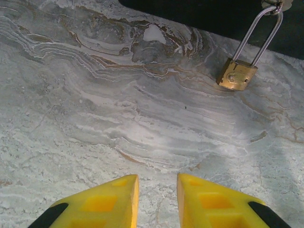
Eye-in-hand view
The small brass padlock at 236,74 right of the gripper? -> Yes
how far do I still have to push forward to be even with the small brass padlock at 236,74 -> 102 mm
